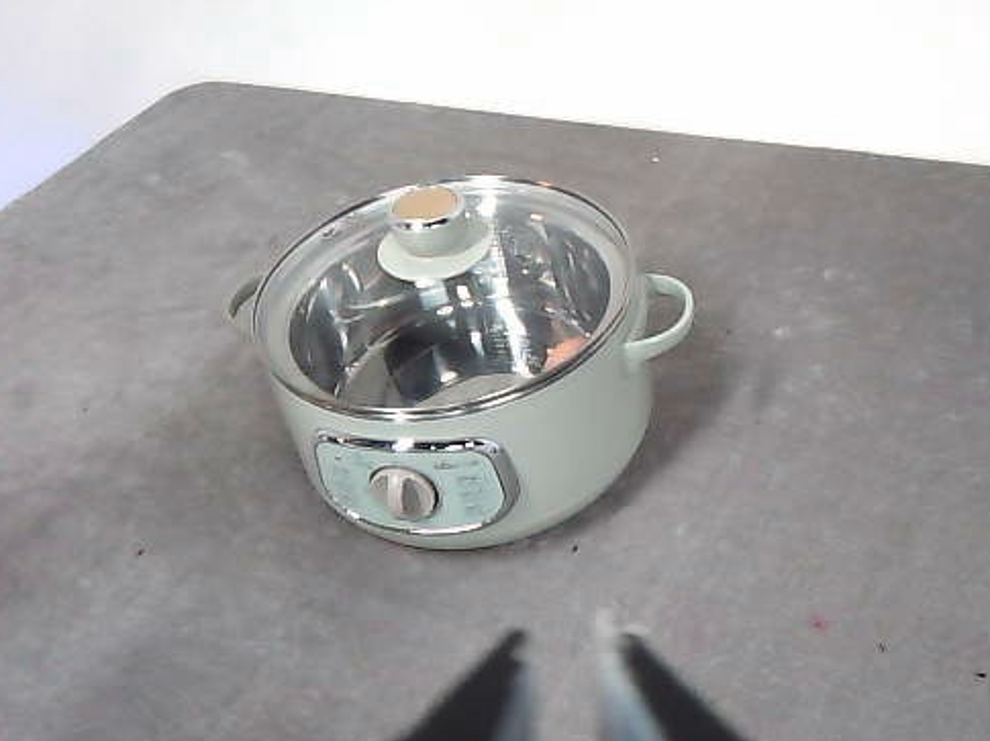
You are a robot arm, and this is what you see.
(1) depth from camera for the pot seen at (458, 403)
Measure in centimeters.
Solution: 50.5 centimeters
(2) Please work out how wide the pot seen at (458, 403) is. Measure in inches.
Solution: 9.4 inches
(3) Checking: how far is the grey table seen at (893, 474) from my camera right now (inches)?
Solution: 24.0 inches
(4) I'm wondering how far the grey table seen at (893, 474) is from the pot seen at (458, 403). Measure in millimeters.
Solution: 295 millimeters
